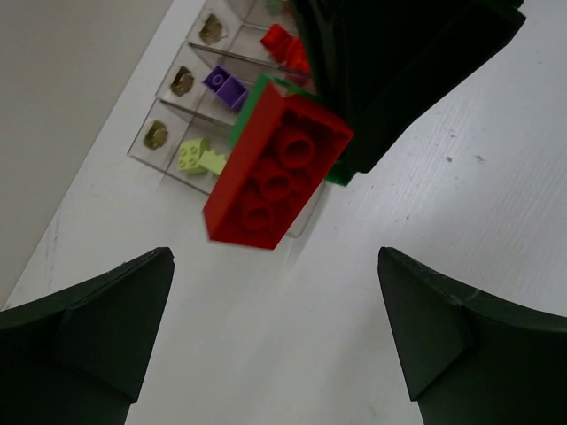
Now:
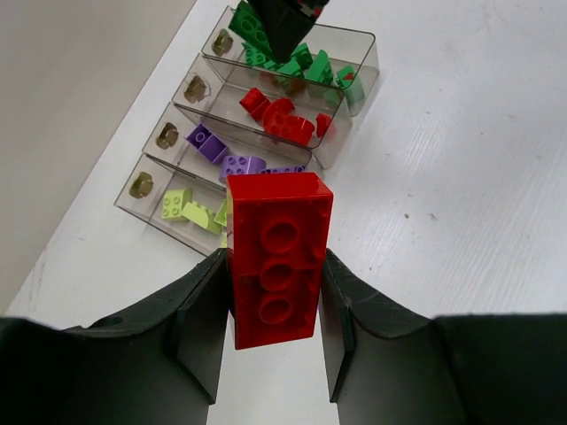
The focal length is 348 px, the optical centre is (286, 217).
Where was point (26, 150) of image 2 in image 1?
[33, 99]
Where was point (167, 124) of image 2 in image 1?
[182, 68]
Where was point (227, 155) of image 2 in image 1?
[247, 99]
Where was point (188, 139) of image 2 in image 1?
[205, 82]
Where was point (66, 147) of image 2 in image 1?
[76, 97]
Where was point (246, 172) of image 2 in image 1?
hidden
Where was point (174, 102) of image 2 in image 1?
[188, 41]
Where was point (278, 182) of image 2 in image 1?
moved
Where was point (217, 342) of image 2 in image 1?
on the gripper
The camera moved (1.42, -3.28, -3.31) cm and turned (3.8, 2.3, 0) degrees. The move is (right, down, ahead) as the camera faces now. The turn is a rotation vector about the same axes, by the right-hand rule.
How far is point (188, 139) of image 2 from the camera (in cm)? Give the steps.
Match in image 1: (205, 82)
Lens distortion: small
With the camera's turn undone = (205, 82) rotated by (-3.8, -2.3, 0) degrees = (192, 107)
Parallax in y = 107 - 139 = -32 px
Pixels from centre = 107 - 217 = -110 px
Depth = (focal length * move down - pixels from centre * move ahead) / parallax = (348 * (-3.28) - (-110) * (-3.31)) / (-32) = (-1141.44 - 364.1) / (-32) = -1505.54 / (-32) = 47.0 cm
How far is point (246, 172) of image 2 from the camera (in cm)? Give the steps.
Match in image 1: hidden, so can't triangulate
Estimated depth: about 44.6 cm
